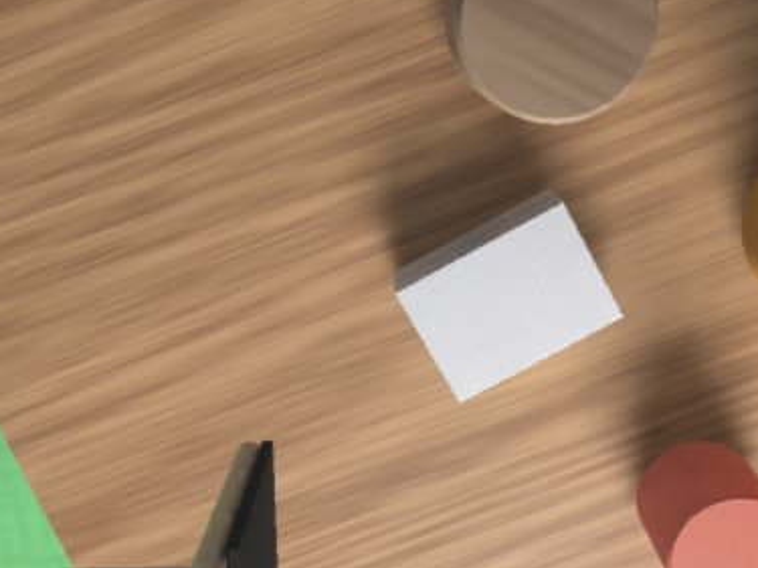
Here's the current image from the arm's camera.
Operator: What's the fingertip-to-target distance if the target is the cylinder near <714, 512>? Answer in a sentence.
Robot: The gap from the gripper tips to the cylinder near <714, 512> is around 8.6 centimetres.
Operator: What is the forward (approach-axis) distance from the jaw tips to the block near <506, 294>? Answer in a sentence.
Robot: The along-axis distance from the fingertips to the block near <506, 294> works out to 6.8 centimetres.
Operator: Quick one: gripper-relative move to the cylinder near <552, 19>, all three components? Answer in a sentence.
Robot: Using the gripper's own axes, the move from the fingertips to the cylinder near <552, 19> is 0.7 centimetres to the right, 7.6 centimetres up and 5.0 centimetres forward.
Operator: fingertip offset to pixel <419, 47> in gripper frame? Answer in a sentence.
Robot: In the tool frame, pixel <419, 47> is offset from the fingertips by 1.9 centimetres to the left, 7.0 centimetres up and 8.4 centimetres forward.
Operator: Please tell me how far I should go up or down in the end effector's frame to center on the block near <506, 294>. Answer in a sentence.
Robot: In the gripper frame, the vertical correction needed to align with the block near <506, 294> is 1.4 centimetres up.
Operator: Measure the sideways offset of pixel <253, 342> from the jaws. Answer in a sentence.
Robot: The off-center distance of pixel <253, 342> from the gripper centerline is 6.0 centimetres to the left.
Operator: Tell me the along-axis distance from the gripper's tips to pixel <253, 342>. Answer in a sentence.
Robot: The axial distance from the jaws to pixel <253, 342> is 8.5 centimetres.
